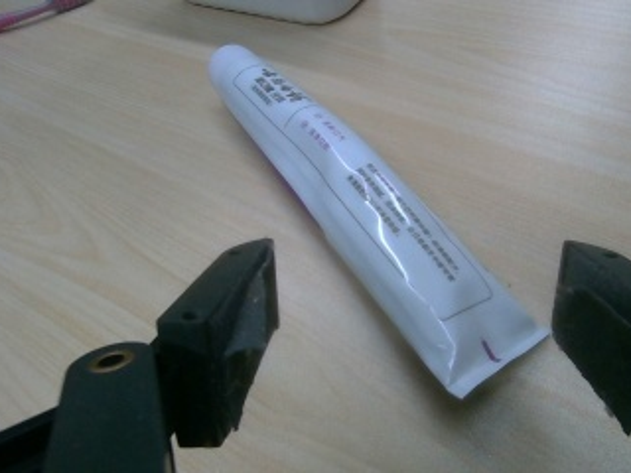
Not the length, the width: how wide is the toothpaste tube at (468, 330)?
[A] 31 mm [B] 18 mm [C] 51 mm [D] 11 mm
[A] 31 mm

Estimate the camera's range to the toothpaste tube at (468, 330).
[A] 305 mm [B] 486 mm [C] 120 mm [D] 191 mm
[C] 120 mm

